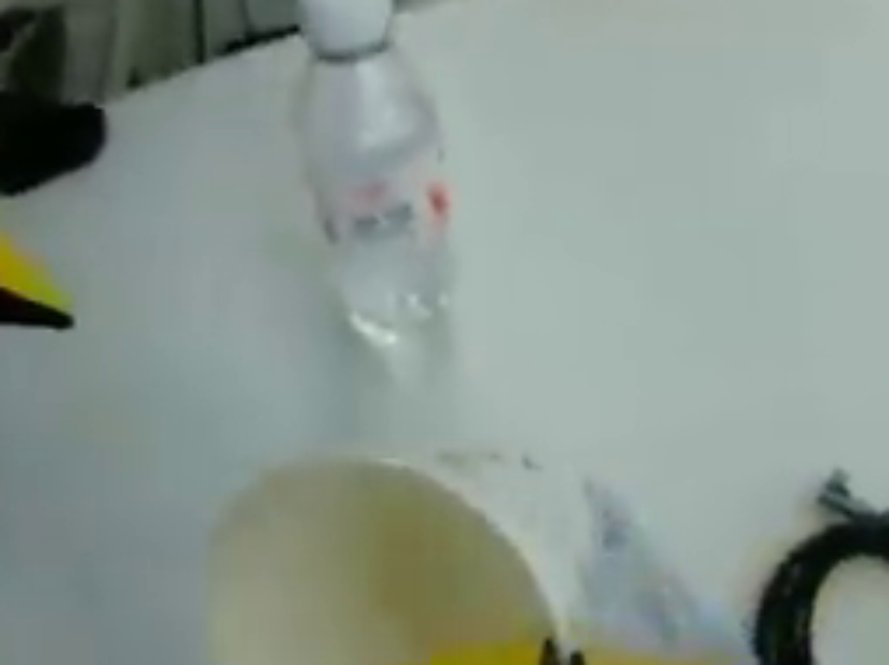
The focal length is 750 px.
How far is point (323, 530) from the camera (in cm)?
12.9
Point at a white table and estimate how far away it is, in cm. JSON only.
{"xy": [824, 302], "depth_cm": 38.0}
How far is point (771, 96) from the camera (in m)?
0.496
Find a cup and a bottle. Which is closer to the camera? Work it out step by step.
Cup: at (376, 603), depth ≈ 12.7 cm
Bottle: at (376, 197), depth ≈ 27.4 cm
Depths: 12.7 < 27.4
Closer: cup
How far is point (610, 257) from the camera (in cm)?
39.4
